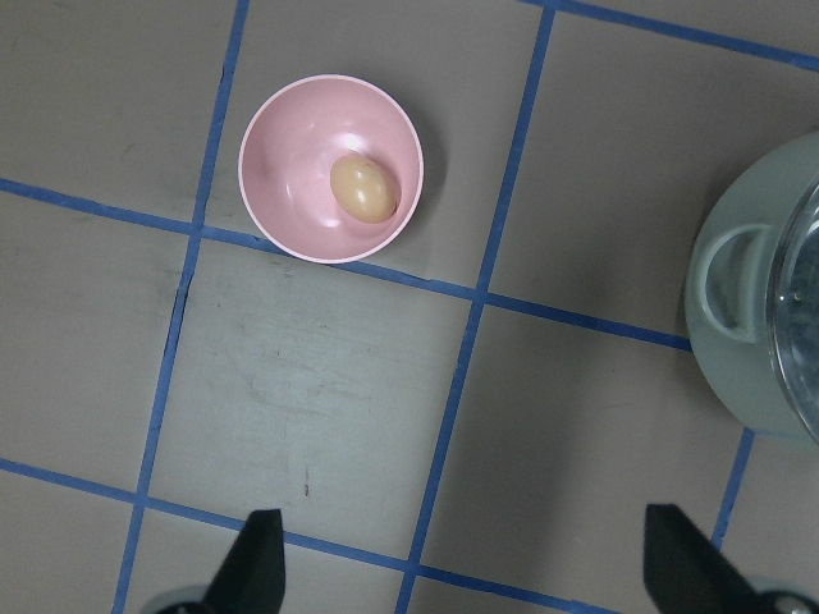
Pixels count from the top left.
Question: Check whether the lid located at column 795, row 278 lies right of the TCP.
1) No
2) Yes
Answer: 2) Yes

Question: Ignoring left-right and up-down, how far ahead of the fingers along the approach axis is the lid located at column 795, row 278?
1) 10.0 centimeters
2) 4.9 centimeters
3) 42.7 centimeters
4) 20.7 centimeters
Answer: 4) 20.7 centimeters

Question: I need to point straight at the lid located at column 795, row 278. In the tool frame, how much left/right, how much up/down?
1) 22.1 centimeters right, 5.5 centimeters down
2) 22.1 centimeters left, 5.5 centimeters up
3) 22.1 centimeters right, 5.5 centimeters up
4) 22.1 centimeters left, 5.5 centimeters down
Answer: 3) 22.1 centimeters right, 5.5 centimeters up

